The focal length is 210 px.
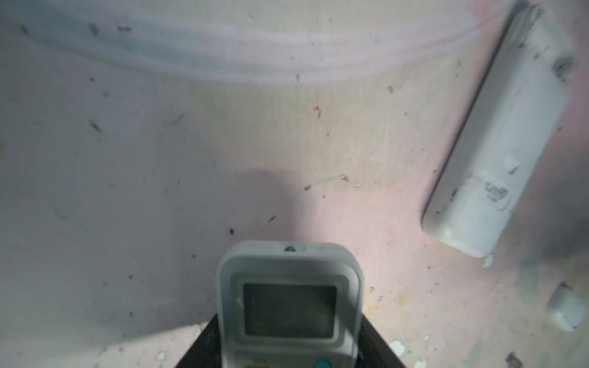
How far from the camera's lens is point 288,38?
0.288 feet

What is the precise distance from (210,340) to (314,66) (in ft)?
0.37

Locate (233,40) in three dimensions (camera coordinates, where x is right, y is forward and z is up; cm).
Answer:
(-2.1, 8.2, 6.0)

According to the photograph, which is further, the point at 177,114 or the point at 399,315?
the point at 399,315

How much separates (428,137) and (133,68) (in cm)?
14.7

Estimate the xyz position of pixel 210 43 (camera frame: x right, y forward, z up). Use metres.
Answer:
(-0.029, 0.080, 0.057)

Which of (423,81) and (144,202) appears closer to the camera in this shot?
(144,202)

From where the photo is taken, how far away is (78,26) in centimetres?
6.8

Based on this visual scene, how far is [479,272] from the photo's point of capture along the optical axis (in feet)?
0.53

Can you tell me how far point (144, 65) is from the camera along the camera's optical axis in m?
0.07

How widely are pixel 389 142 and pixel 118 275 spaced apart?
142 millimetres

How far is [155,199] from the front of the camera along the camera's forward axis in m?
0.09

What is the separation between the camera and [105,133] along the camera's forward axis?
0.08 metres

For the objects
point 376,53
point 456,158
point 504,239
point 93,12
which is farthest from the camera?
point 504,239

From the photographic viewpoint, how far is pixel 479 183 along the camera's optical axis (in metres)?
0.12

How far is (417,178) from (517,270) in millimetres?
147

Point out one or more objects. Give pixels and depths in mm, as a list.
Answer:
- screen (289, 309): 75 mm

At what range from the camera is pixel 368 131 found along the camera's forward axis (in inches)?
4.26
